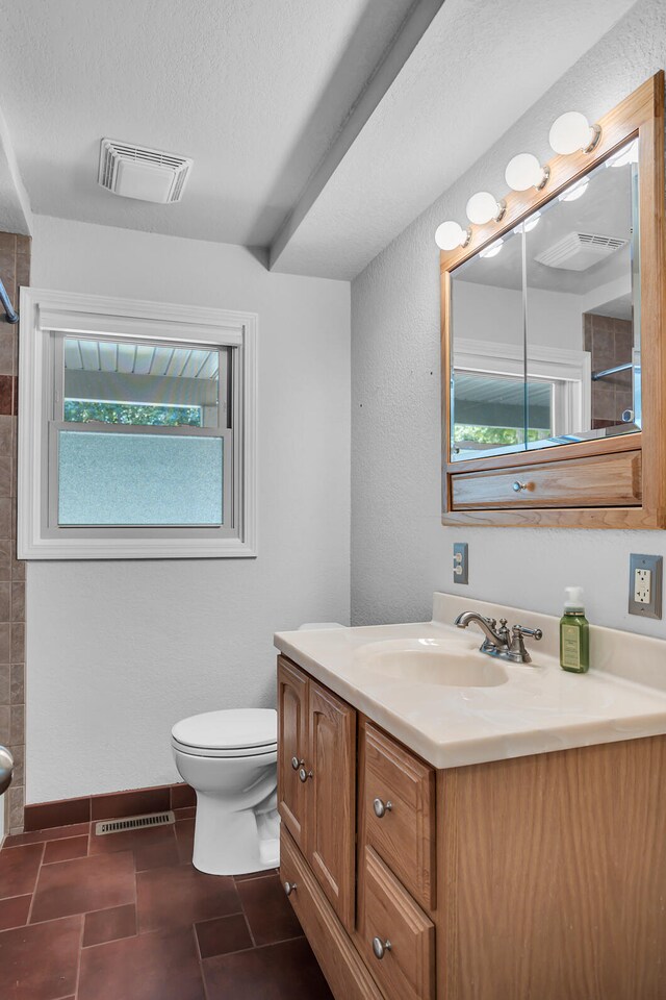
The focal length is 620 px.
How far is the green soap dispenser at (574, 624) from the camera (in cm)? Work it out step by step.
Endpoints: (574, 586), (574, 673)
Actual span ≈ 19.2 cm
Span in the image = 673 - 586 = 87 px
Distance from the camera = focal length * actual span / span in the image = 620 * 19.2 / 87 = 136.8 cm
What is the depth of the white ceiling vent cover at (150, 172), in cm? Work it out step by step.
Endpoints: (99, 161), (187, 182)
Actual span ≈ 30.6 cm
Span in the image = sqrt((187 - 99)^2 + (182 - 161)^2) = 90 px
Distance from the camera = focal length * actual span / span in the image = 620 * 30.6 / 90 = 210.8 cm
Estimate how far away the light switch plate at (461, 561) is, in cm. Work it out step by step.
Endpoints: (461, 542), (460, 584)
Actual span ≈ 13.4 cm
Span in the image = sqrt((461 - 460)^2 + (584 - 542)^2) = 42 px
Distance from the camera = focal length * actual span / span in the image = 620 * 13.4 / 42 = 197.8 cm
